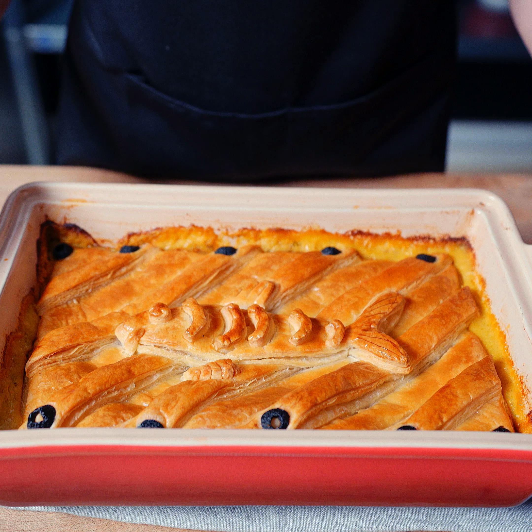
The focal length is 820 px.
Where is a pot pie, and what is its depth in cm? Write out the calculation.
Pixel: (258, 333)
Opposite edges: (16, 333), (504, 340)
Size in pixels = √((504 - 16)² + (340 - 333)²) = 488 px
Physical size ≈ 30.0 cm
Distance from the camera = focal length · physical size / size in pixels = 820 · 30.0 / 488 = 50.4 cm
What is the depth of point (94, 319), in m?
0.515
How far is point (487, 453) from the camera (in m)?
0.424
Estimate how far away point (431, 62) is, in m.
0.643
